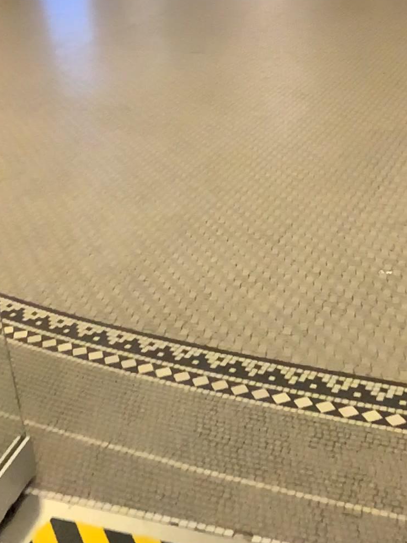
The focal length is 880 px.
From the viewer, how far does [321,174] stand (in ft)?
12.8

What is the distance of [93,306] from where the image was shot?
294cm

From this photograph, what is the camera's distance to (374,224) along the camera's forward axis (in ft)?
11.0

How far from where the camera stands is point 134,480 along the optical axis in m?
2.10

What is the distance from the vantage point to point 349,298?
2.82 metres

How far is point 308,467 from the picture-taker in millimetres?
2079

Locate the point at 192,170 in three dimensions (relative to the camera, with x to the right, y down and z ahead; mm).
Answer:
(-50, -473, 4090)

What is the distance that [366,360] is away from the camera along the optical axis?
2.48m

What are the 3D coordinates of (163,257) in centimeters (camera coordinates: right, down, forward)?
(-15, -5, 324)

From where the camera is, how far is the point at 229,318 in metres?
2.78

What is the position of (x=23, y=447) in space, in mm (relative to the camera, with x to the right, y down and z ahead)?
(-429, 419, 2130)

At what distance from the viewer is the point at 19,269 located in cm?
327
